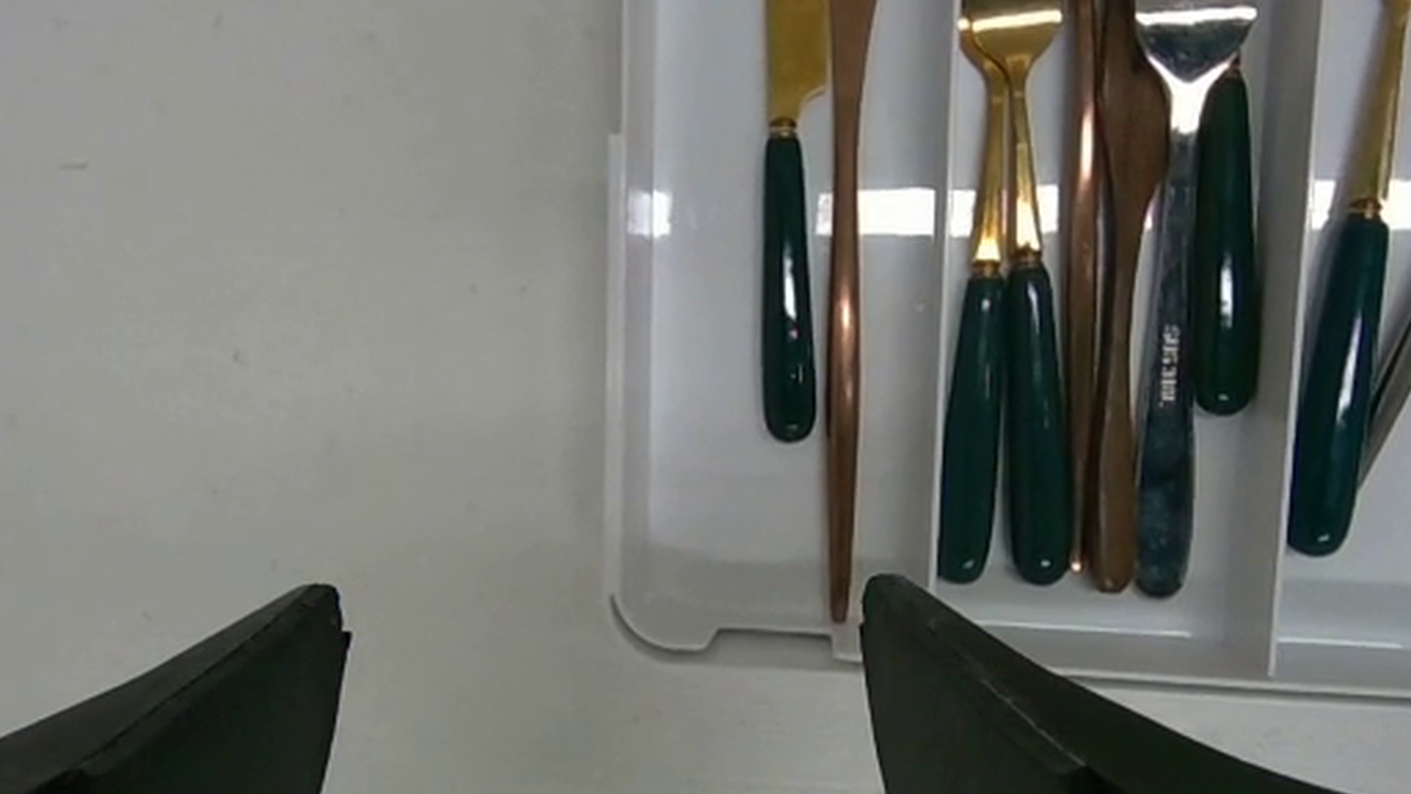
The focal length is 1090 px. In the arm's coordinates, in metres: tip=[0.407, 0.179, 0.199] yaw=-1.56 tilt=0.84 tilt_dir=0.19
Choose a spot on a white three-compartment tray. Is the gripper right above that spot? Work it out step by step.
White three-compartment tray: at (717, 508)
Going straight down, the gripper lands at: (741, 499)
Gap right in the image ≈ -0.006 m
Gap up in the image ≈ -0.003 m
Image right, in the arm's axes = (cos(yaw), sin(yaw)) = (cos(-1.56), sin(-1.56)) = (0.011, -1.000)
Image up, in the arm's axes = (-sin(yaw), cos(yaw)) = (1.000, 0.011)
Move = gap right × image right + gap up × image up = -0.006 × (0.011, -1.000) + (-0.003) × (1.000, 0.011) = (-0.003, 0.006) m
Target = tip + move = (0.407, 0.179) + (-0.003, 0.006) = (0.404, 0.185) m
Distance to move = √((-0.003)² + 0.006²) = 0.007 m
Lined up (within 0.02 m)? 0.007 < 0.02, so yes
